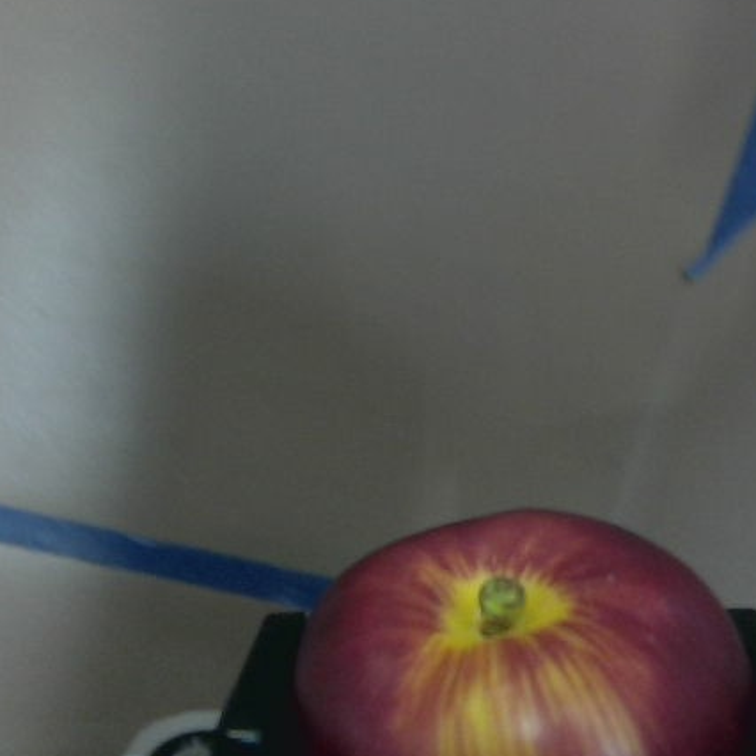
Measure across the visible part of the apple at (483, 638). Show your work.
Physical size ≈ 6.8 cm
Endpoints: (302, 638), (739, 638)
Size in the image = 739 − 302 = 437 px
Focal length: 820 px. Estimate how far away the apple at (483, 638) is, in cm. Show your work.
Distance = focal length × physical size / size in the image = 820 × 6.8 / 437 = 12.8 cm
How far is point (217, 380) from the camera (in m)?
0.198
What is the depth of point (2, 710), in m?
0.214
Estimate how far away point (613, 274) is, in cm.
19.3
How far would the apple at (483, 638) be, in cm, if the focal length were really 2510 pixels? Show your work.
Distance = focal length × physical size / size in the image = 2510 × 6.8 / 437 = 39.1 cm
